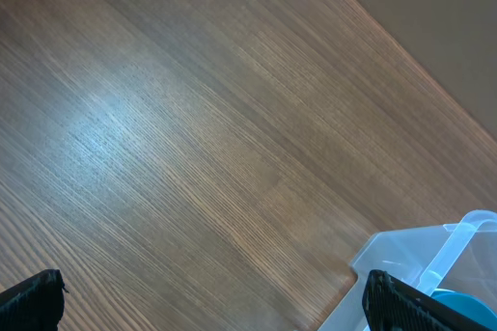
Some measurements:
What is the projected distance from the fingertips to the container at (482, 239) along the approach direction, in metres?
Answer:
Approximately 0.166 metres
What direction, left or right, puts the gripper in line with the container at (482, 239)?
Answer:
Right
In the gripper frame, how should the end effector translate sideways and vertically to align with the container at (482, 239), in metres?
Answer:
Right by 0.252 metres; down by 0.112 metres
